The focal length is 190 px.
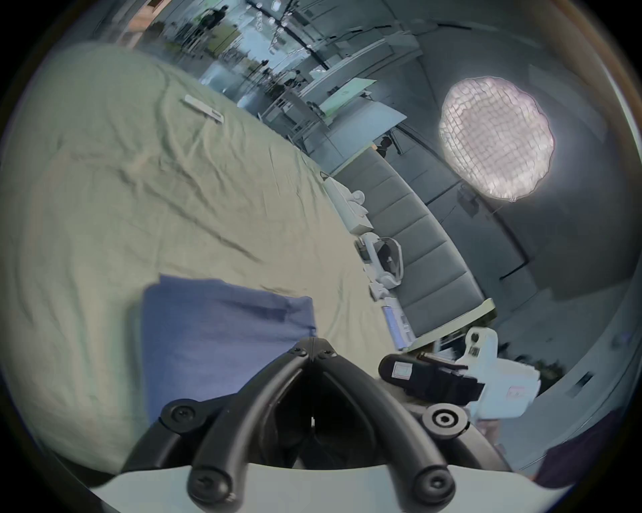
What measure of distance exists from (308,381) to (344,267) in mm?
489

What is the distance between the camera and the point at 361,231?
878mm

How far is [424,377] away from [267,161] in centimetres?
65.5

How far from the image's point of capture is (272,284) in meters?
0.30

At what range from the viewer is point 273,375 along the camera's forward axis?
65 millimetres

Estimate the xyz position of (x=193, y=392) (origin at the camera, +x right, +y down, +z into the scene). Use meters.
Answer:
(-0.118, 0.125, 0.119)

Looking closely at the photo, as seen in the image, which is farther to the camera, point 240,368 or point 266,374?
point 240,368

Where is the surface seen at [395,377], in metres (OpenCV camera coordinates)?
(0.081, 0.134, 0.173)

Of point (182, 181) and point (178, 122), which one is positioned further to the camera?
point (178, 122)

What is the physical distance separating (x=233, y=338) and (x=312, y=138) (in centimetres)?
449.2

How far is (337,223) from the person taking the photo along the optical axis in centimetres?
74.2

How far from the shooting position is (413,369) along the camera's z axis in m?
0.17

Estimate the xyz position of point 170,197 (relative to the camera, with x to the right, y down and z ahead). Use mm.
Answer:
(-217, -85, 207)

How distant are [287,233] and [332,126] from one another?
3.98m

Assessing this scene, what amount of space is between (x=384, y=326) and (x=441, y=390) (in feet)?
1.41

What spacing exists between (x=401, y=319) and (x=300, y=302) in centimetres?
55.6

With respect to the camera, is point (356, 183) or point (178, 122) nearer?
point (178, 122)

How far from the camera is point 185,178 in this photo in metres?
0.25

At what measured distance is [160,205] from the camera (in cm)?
18.9

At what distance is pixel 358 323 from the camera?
17.31 inches

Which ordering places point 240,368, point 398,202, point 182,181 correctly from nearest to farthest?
point 240,368 → point 182,181 → point 398,202

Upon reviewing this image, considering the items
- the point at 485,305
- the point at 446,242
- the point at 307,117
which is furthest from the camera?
the point at 307,117

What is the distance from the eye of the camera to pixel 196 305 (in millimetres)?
178
